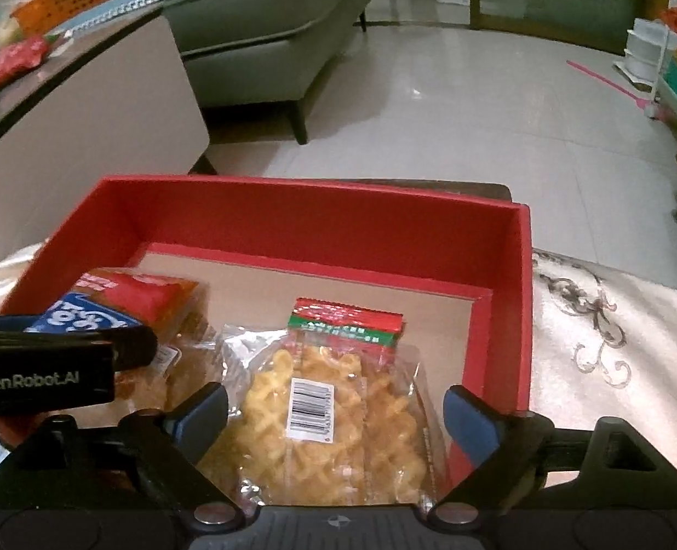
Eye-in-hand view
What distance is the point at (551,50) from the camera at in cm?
approximately 117.4 cm

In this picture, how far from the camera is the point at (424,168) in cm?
approximately 77.2 cm

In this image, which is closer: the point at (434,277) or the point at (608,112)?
the point at (434,277)

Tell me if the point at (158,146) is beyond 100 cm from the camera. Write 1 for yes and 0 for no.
0

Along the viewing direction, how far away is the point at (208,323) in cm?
approximately 24.6 cm

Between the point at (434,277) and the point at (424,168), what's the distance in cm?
approximately 58.1 cm

